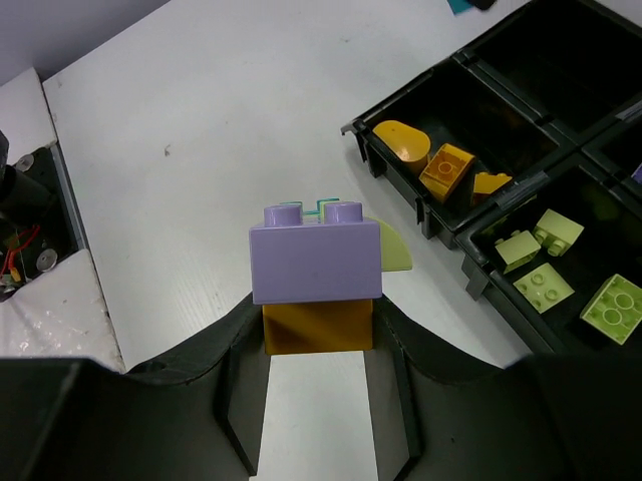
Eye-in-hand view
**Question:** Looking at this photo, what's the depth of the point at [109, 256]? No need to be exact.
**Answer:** ~47 cm.

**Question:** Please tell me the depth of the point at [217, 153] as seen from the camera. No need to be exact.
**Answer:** ~49 cm.

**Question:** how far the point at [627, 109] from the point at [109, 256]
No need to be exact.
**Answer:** ~53 cm.

